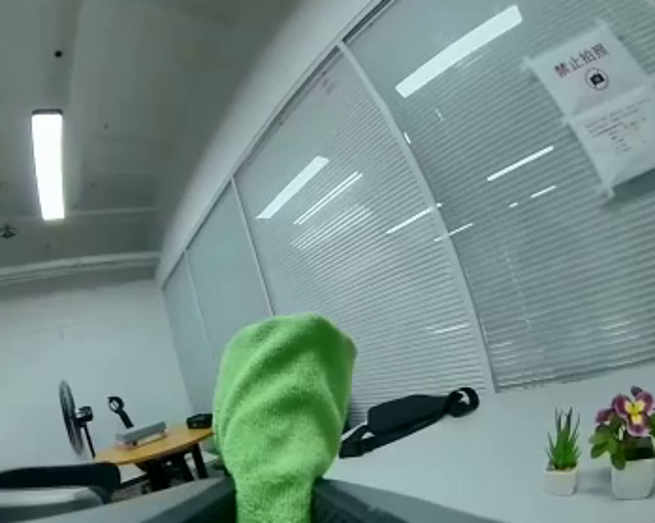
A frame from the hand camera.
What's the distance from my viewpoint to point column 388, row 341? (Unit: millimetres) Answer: 1160 mm
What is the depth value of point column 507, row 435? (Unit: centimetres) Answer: 53.3 cm
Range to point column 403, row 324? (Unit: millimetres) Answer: 1121 mm
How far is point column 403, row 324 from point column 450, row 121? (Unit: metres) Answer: 0.771 m
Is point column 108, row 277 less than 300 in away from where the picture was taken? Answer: yep
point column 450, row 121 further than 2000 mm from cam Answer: nope
